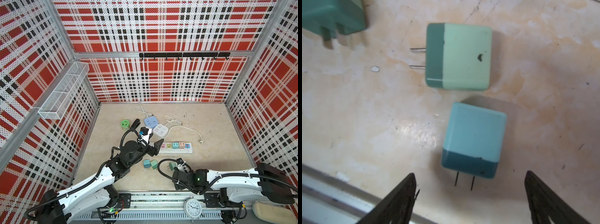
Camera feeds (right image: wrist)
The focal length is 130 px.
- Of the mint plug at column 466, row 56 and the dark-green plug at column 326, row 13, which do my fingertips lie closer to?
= mint plug
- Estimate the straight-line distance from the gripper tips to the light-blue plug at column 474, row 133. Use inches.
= 1.4
